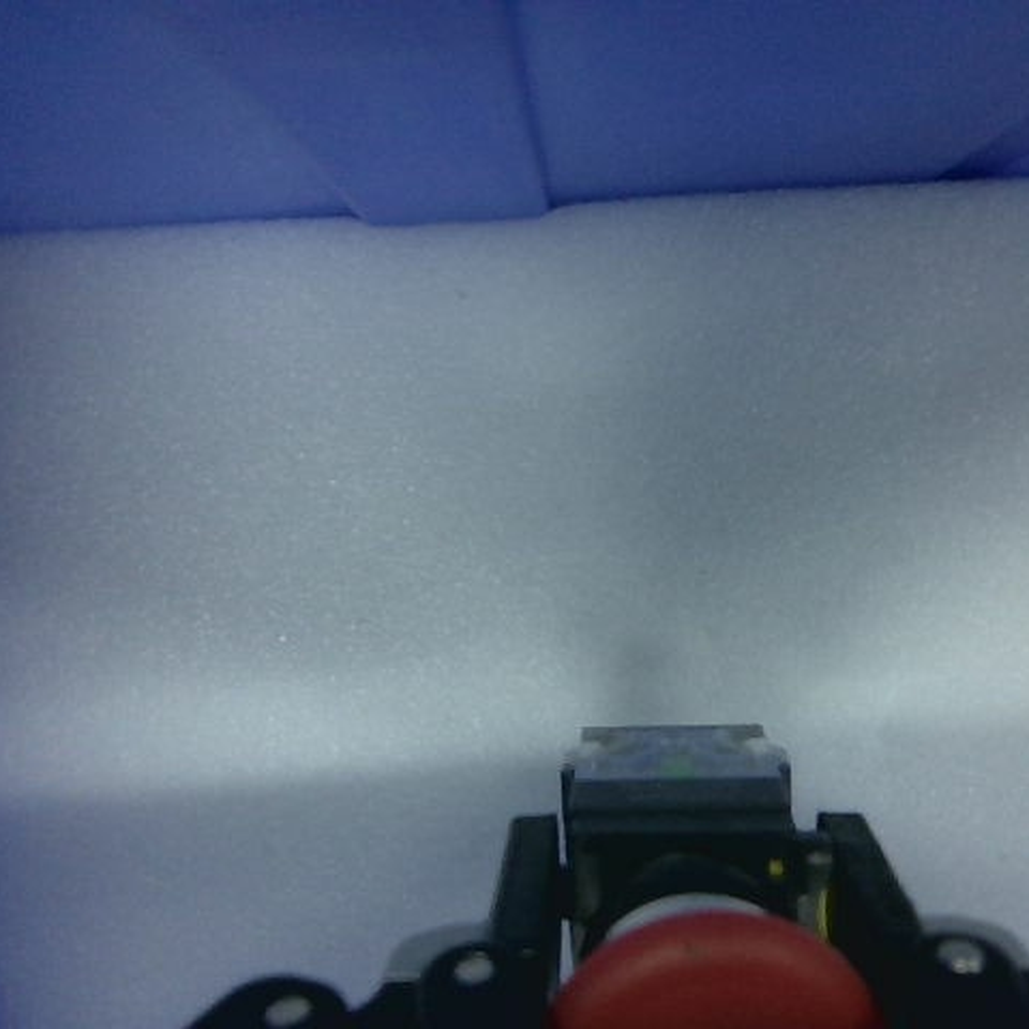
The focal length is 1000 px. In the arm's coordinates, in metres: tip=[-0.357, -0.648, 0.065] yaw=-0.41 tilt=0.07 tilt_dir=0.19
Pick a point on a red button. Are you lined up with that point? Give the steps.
Red button: at (717, 970)
Going straight down, the gripper lands at: (662, 793)
Error right in the image ~ -0.003 m
Error up in the image ~ 0.013 m (as if seen from straight overhead; perspective puts the point's pixel below the landing spot)
Image right, in the arm's axes = (cos(yaw), sin(yaw)) = (cos(-0.41), sin(-0.41)) = (0.917, -0.399)
Image up, in the arm's axes = (-sin(yaw), cos(yaw)) = (0.399, 0.917)
Move = error right * image right + error up * image up = -0.003 * (0.917, -0.399) + 0.013 * (0.399, 0.917) = (0.002, 0.013) m
Target = tip + move = (-0.357, -0.648) + (0.002, 0.013) = (-0.355, -0.635) m
Distance to move = sqrt(0.002**2 + 0.013**2) = 0.013 m
Lined up (within 0.02 m)? 0.013 < 0.02, so yes
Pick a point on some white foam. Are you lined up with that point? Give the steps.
White foam: at (320, 515)
Going straight down, the gripper lands at: (662, 793)
Error right in the image ~ -0.064 m
Error up in the image ~ 0.057 m
Image right, in the arm's axes = (cos(yaw), sin(yaw)) = (cos(-0.41), sin(-0.41)) = (0.917, -0.399)
Image up, in the arm's axes = (-sin(yaw), cos(yaw)) = (0.399, 0.917)
Move = error right * image right + error up * image up = -0.064 * (0.917, -0.399) + 0.057 * (0.399, 0.917) = (-0.036, 0.078) m
Target = tip + move = (-0.357, -0.648) + (-0.036, 0.078) = (-0.393, -0.570) m
Distance to move = sqrt((-0.036)**2 + 0.078**2) = 0.086 m
Lined up (within 0.02 m)? 0.086 >= 0.02, so no
